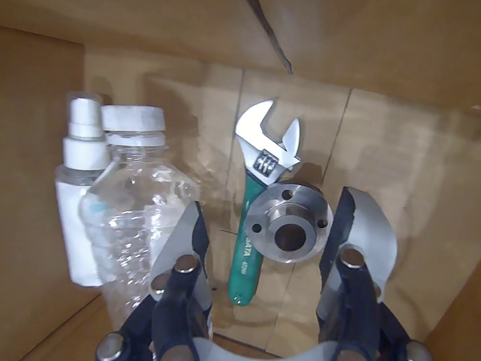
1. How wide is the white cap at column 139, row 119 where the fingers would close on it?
0.013 meters.
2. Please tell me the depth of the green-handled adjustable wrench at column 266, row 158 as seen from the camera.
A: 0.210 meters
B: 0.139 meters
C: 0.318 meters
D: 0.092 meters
B
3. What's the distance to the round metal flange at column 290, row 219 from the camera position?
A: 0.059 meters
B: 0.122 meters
B
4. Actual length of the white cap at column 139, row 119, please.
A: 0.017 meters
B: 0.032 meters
B
